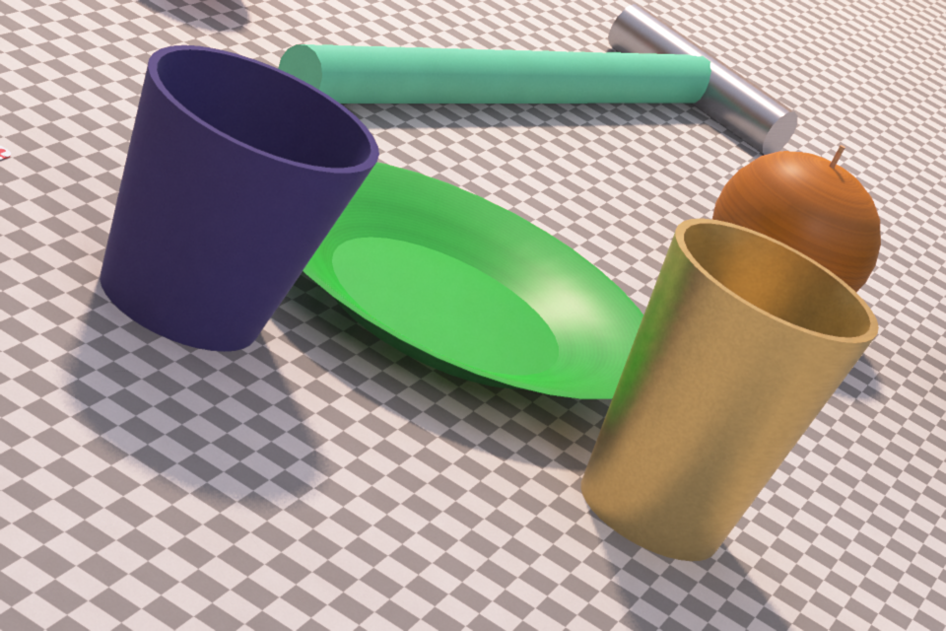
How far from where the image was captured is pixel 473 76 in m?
1.116

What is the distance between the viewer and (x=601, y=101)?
121.2 cm

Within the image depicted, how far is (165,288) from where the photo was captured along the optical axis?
2.627 feet

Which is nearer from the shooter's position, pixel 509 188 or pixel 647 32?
pixel 509 188

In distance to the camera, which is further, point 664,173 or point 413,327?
point 664,173

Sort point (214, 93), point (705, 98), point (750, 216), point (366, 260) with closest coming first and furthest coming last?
point (214, 93), point (366, 260), point (750, 216), point (705, 98)

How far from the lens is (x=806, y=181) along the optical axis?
1041 mm

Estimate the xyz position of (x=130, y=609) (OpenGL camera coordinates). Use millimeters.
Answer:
(-91, -79, -664)

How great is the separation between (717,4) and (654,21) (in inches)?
8.11

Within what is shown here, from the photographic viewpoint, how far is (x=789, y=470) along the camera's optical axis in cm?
93.4

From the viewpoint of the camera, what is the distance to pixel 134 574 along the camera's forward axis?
2.231ft

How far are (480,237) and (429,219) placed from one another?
0.071ft

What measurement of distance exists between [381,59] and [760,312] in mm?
333

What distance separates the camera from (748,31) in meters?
1.475

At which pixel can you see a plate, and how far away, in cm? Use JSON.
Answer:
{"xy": [474, 289], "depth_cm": 94.5}

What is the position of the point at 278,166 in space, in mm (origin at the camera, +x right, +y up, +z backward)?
(-60, 46, -773)

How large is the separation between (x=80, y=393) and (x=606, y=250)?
0.350m

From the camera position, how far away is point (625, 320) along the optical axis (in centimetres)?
94.8
